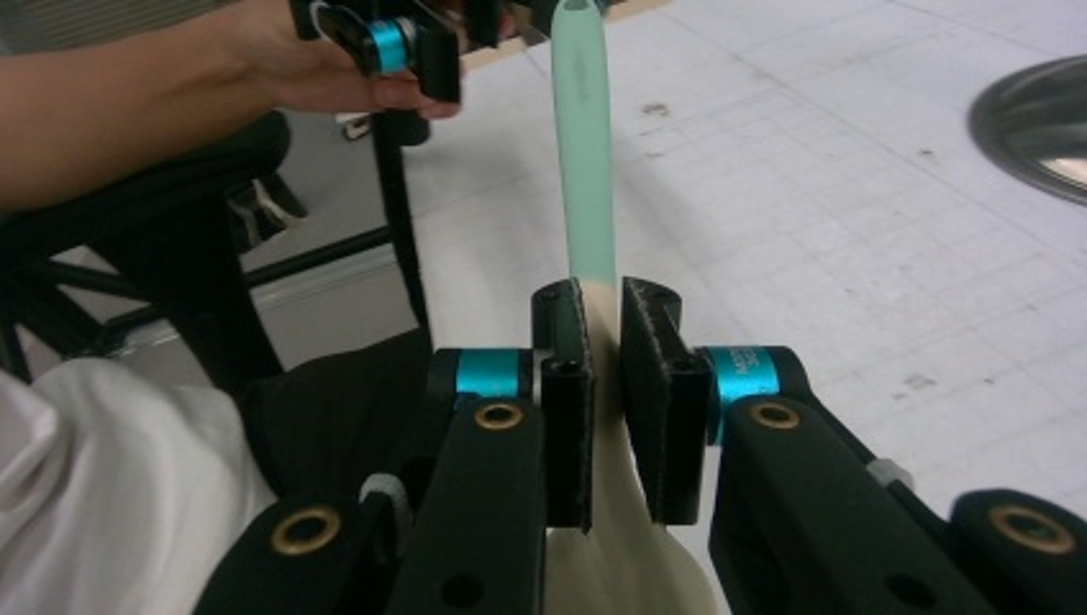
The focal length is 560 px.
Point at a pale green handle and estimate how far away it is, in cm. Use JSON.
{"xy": [578, 57], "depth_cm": 12.8}
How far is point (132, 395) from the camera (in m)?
0.283
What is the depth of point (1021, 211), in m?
0.235
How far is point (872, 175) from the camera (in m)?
0.272
